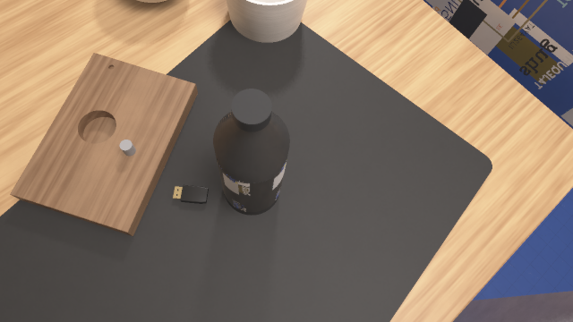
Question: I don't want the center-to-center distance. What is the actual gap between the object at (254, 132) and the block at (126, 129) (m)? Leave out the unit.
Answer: 0.07

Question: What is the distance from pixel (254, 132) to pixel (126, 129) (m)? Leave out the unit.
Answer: 0.23

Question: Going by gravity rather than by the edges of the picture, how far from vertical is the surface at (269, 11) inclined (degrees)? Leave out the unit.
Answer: 1

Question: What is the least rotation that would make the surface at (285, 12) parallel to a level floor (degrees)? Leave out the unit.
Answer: 88

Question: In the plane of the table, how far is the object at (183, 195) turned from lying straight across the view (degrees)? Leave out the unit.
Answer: 4

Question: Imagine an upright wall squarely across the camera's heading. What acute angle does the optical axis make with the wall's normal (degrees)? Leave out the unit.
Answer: 68

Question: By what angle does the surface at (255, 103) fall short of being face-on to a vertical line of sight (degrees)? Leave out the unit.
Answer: 0

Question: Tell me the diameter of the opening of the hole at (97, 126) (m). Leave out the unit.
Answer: 0.04

